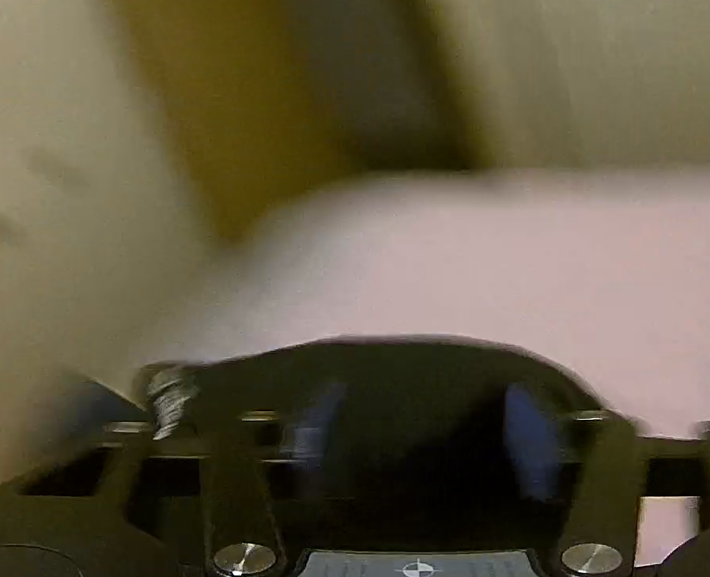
Prompt: Tell me the distance between the camera and the spot at pixel 436,236.
(A) 1.27 m
(B) 0.62 m
(C) 0.30 m
Response: (A)

Prompt: What is the range offset of the spot at pixel 125,165 behind the spot at pixel 251,345?
(A) 0.49 m
(B) 0.90 m
Response: (B)

Prompt: Quick check: how far is the spot at pixel 125,165 from the spot at pixel 160,220?
(A) 0.51 m
(B) 0.26 m
(C) 0.13 m
Response: (B)

Prompt: The spot at pixel 160,220 and the spot at pixel 624,303: which one is nearer to the camera?
(A) the spot at pixel 160,220
(B) the spot at pixel 624,303
Response: (B)

